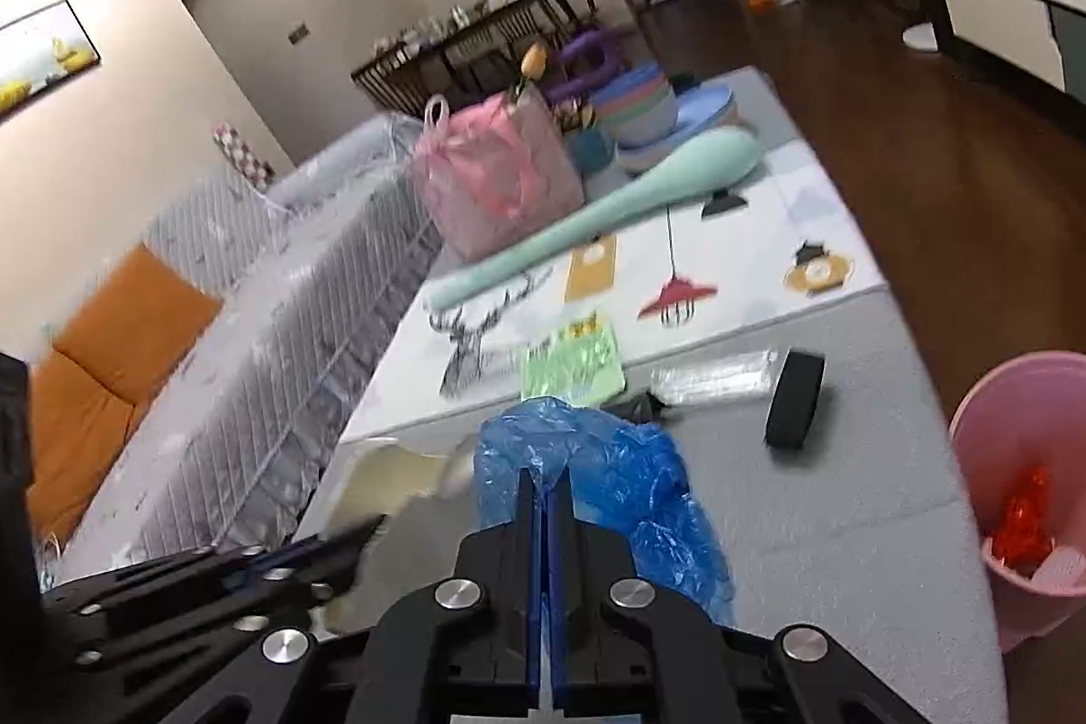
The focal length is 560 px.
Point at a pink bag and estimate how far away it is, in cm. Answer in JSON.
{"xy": [494, 177], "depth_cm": 67.1}
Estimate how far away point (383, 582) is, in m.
0.137
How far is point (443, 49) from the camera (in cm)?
327.3
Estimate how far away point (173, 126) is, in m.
1.843
